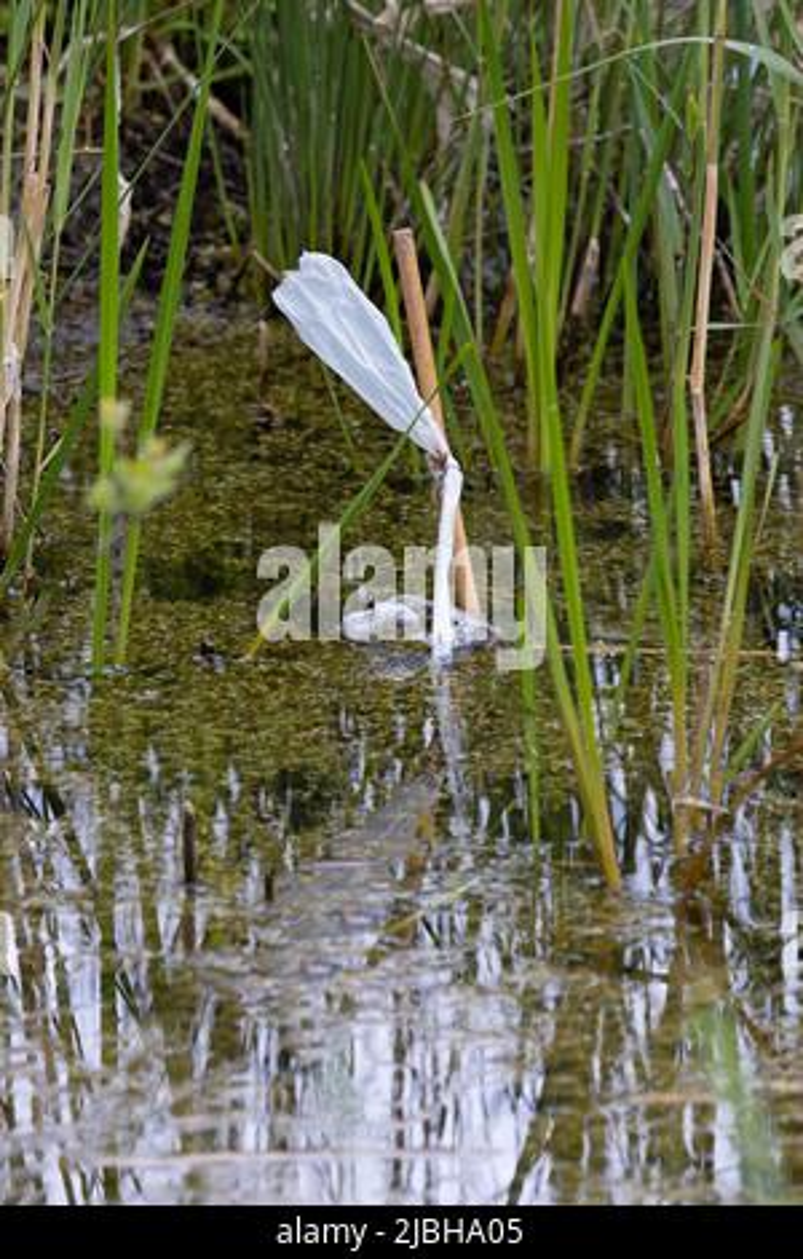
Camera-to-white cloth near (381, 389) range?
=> Approx. 3.95 m
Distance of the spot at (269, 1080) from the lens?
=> Approx. 3.20 m
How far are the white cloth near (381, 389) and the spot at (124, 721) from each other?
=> Approx. 0.46 m
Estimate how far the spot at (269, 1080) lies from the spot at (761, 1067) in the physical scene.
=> Approx. 0.44 m
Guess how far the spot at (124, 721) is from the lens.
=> Approx. 3.89 m
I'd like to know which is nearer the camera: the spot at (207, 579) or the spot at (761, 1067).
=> The spot at (761, 1067)
